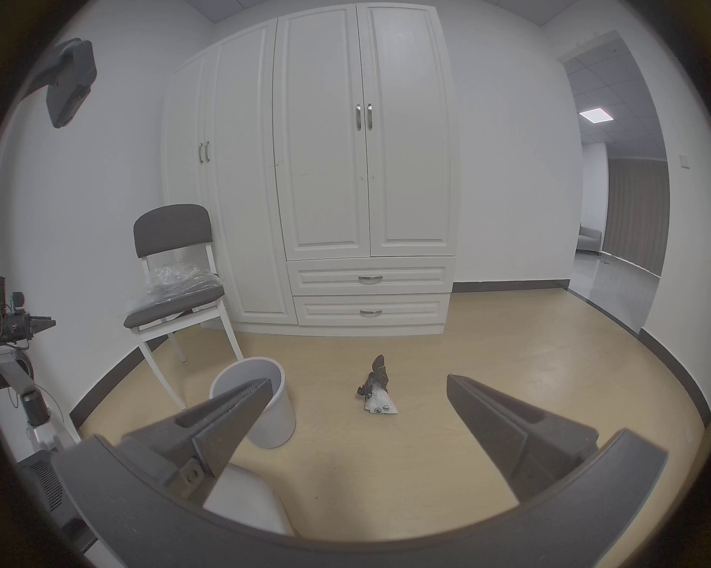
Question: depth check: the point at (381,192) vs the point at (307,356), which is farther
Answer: point at (307,356)

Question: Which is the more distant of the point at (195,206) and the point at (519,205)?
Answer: point at (519,205)

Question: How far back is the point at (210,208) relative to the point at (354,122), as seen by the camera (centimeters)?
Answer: 15.9

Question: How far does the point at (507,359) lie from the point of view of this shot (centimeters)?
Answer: 75.4

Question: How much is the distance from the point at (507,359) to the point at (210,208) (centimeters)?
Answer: 166.4

